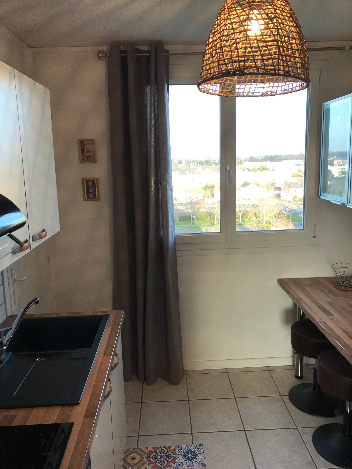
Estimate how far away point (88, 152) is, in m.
2.737
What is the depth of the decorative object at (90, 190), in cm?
279.7
